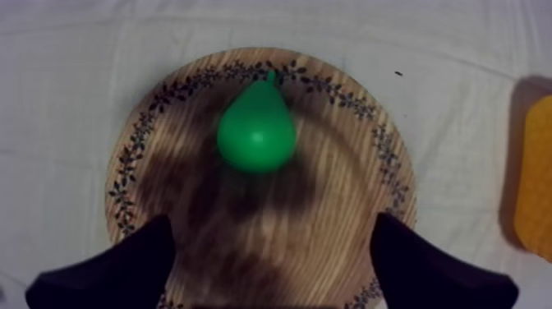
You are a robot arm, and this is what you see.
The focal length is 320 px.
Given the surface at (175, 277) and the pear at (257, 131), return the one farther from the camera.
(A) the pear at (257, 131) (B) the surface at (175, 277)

B

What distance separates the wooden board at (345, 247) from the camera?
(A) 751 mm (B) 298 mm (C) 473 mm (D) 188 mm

B

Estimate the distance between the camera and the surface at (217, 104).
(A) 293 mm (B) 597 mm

A

